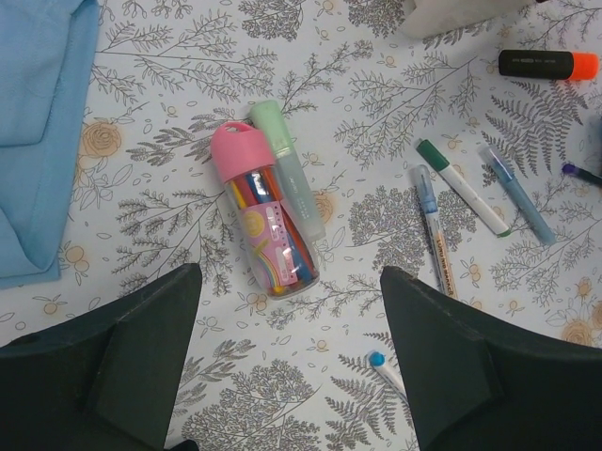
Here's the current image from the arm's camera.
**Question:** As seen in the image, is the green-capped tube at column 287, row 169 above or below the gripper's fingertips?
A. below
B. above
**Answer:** B.

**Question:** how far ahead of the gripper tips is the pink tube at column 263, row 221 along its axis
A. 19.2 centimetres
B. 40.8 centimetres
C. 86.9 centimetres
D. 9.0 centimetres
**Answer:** D.

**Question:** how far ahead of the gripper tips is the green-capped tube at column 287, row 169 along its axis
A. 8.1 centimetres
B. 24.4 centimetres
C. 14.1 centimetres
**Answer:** C.

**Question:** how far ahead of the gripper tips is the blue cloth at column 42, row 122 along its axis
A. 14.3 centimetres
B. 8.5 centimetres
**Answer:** A.

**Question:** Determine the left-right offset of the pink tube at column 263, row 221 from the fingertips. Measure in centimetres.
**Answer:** Left 2.0 centimetres.

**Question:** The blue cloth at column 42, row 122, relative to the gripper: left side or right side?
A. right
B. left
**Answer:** B.

